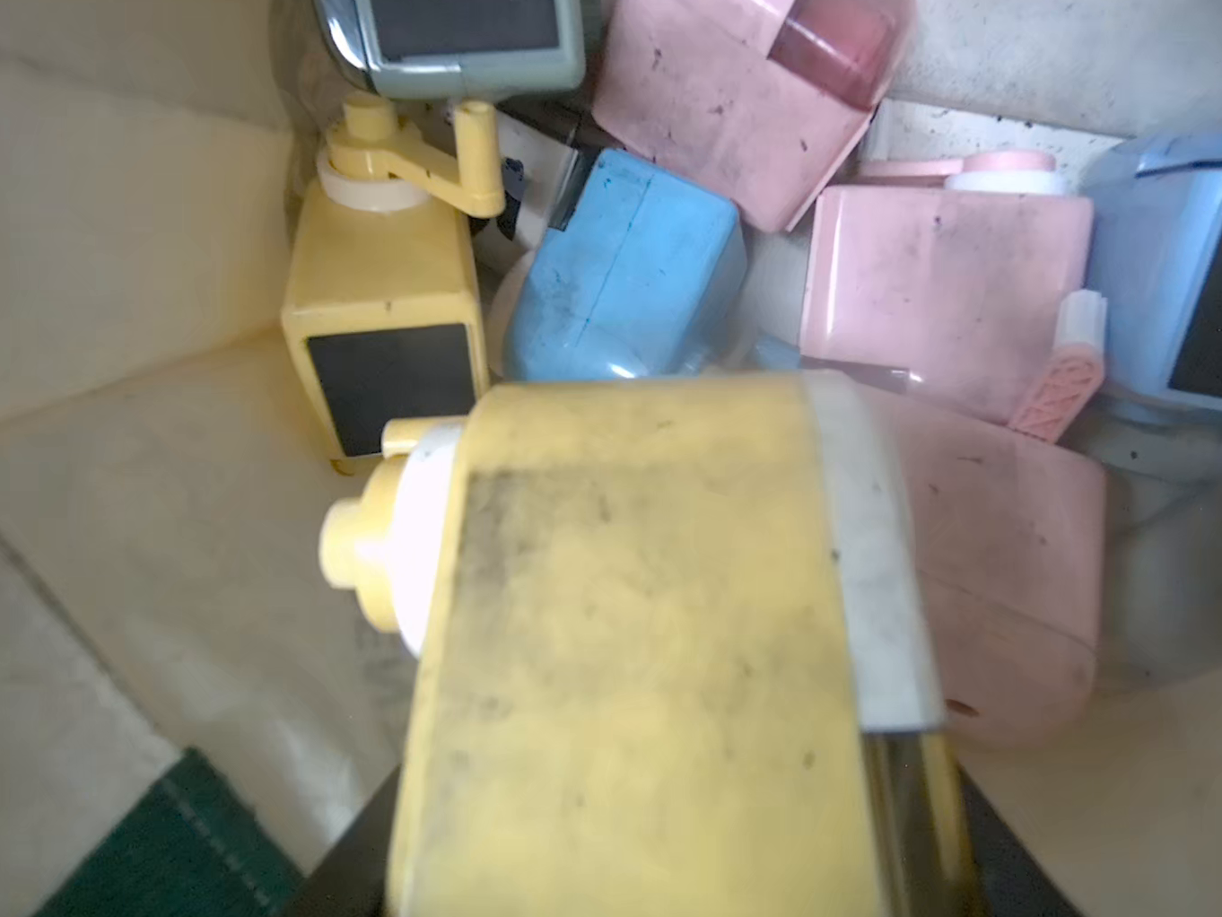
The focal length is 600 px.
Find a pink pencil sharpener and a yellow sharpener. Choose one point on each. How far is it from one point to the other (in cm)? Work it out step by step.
Pink pencil sharpener: pixel (763, 25), depth ≈ 15.2 cm
Yellow sharpener: pixel (379, 305), depth ≈ 15.0 cm
Gap in the image plane ≈ 11.6 cm
Depth gap = 15.2 - 15.0 = 0.2 cm
Total distance = √(gap in the image plane² + depth gap²) = √(11.6² + 0.2²) = 11.6 cm
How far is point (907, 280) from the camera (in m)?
0.179
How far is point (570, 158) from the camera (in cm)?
20.5
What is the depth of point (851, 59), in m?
0.158
